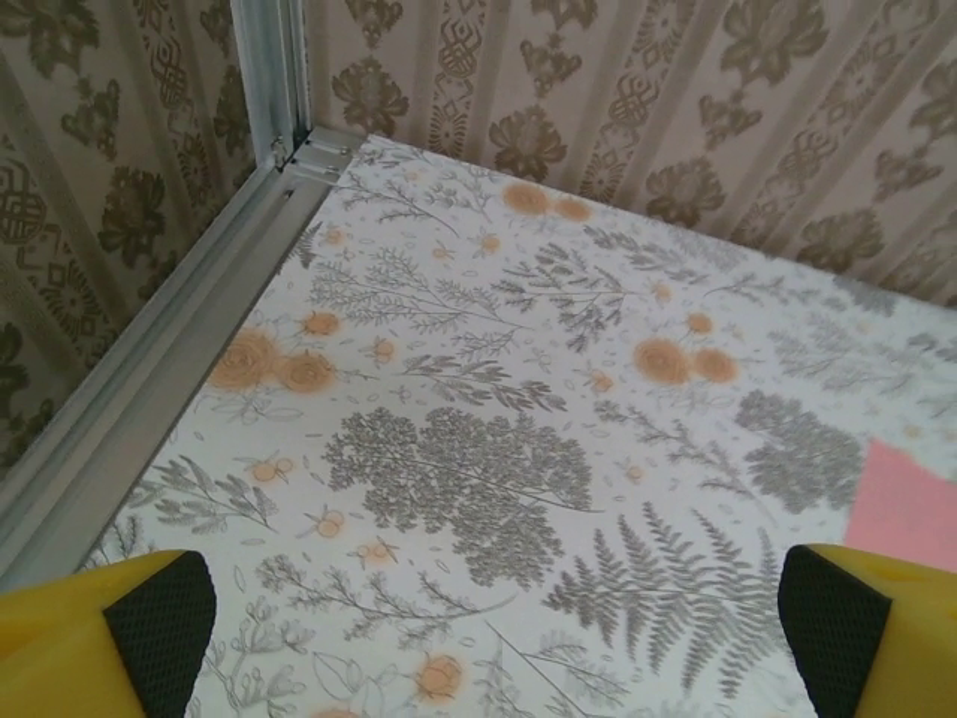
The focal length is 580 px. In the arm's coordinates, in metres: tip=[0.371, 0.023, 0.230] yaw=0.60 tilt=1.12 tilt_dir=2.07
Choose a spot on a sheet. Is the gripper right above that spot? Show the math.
Sheet: at (909, 509)
Spot straight below the gripper: below the image
Offset right in the image ~ 0.320 m
Offset up in the image ~ 0.122 m
Image right, in the arm's axes = (cos(yaw), sin(yaw)) = (cos(0.60), sin(0.60)) = (0.825, 0.565)
Image up, in the arm's axes = (-sin(yaw), cos(yaw)) = (-0.565, 0.825)
Move = offset right * image right + offset up * image up = 0.320 * (0.825, 0.565) + 0.122 * (-0.565, 0.825) = (0.195, 0.281) m
Target = tip + move = (0.371, 0.023) + (0.195, 0.281) = (0.566, 0.304) m
Distance to move = sqrt(0.195**2 + 0.281**2) = 0.342 m
Lined up (within 0.02 m)? 0.342 >= 0.02, so no
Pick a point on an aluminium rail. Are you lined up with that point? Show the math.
Aluminium rail: at (180, 344)
Spot straight below the gripper: below the image
Offset right in the image ~ -0.154 m
Offset up in the image ~ 0.199 m
Image right, in the arm's axes = (cos(yaw), sin(yaw)) = (cos(0.60), sin(0.60)) = (0.825, 0.565)
Image up, in the arm's axes = (-sin(yaw), cos(yaw)) = (-0.565, 0.825)
Move = offset right * image right + offset up * image up = -0.154 * (0.825, 0.565) + 0.199 * (-0.565, 0.825) = (-0.239, 0.077) m
Target = tip + move = (0.371, 0.023) + (-0.239, 0.077) = (0.132, 0.100) m
Distance to move = sqrt((-0.239)**2 + 0.077**2) = 0.251 m
Lined up (within 0.02 m)? 0.251 >= 0.02, so no
